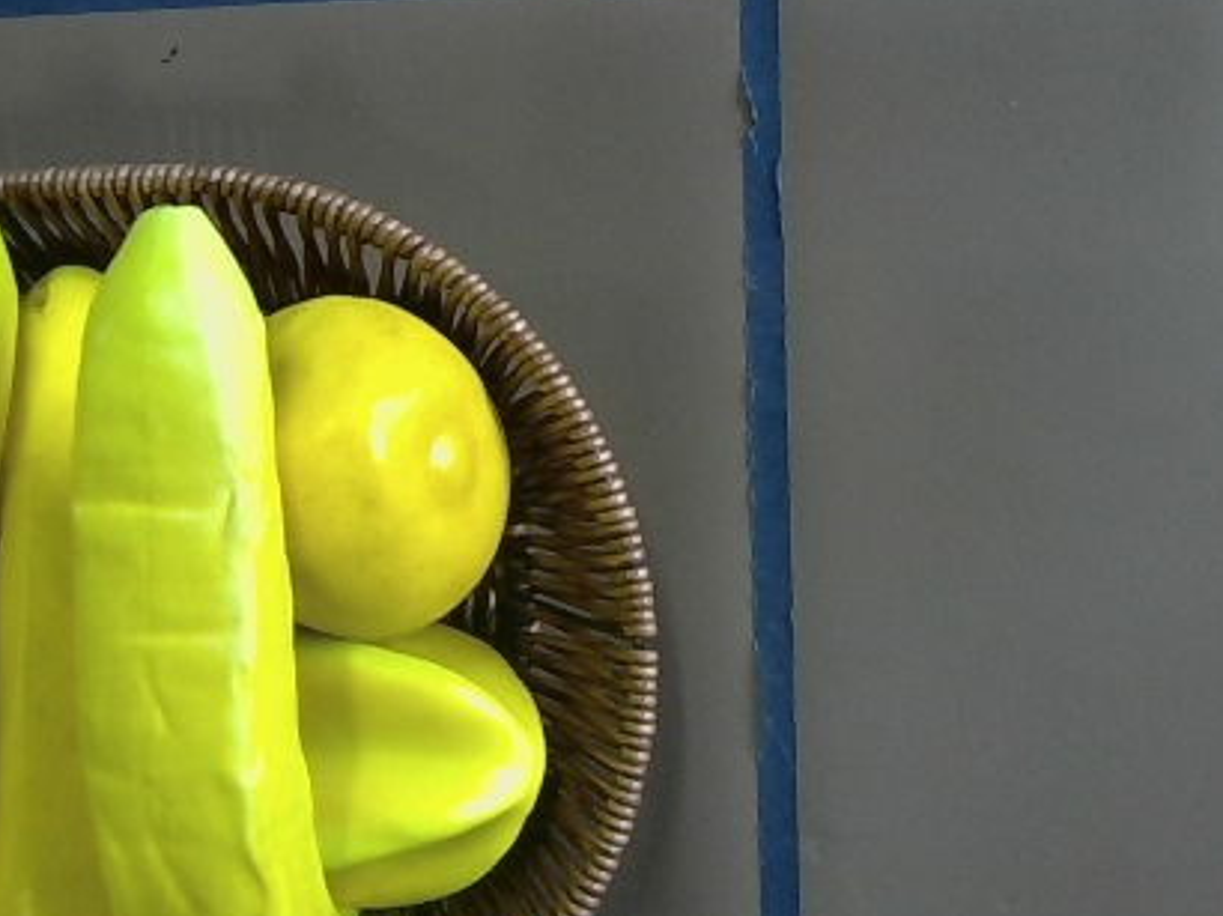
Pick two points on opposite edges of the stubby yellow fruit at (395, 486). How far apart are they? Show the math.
Physical size ≈ 7.2 cm
Edge pixels: (377, 303), (410, 629)
Size in pixels = sqrt((410 - 377)^2 + (629 - 303)^2) = 328 px
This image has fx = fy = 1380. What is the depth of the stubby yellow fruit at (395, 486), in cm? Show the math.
Depth = focal length * physical size / size in pixels = 1380 * 7.2 / 328 = 30.3 cm
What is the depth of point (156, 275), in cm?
26.1
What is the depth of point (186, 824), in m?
0.25
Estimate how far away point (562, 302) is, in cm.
36.3
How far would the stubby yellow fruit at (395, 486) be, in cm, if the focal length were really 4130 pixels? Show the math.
Depth = focal length * physical size / size in pixels = 4130 * 7.2 / 328 = 90.7 cm
